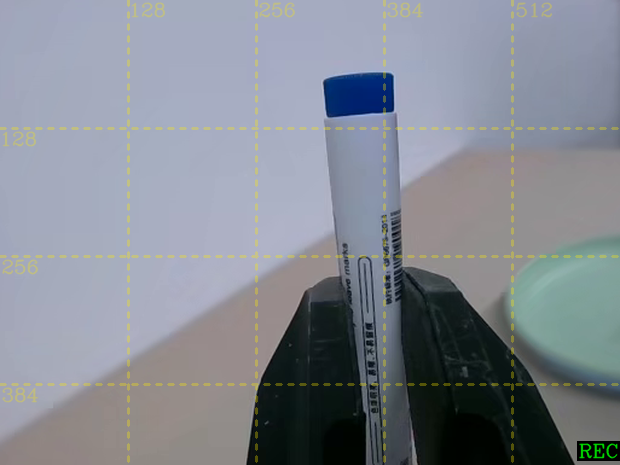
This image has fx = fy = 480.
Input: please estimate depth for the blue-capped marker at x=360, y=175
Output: Around 8.4cm.
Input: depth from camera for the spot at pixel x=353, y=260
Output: Around 8.7cm.
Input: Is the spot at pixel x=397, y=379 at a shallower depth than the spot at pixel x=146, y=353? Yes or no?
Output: Yes.
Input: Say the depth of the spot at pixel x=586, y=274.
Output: Around 43.3cm.
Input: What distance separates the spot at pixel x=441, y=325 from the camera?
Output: Around 7.3cm.
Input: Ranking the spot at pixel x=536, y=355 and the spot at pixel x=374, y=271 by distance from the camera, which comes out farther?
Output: The spot at pixel x=536, y=355.
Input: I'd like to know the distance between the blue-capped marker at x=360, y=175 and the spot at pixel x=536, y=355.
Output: Around 35.3cm.
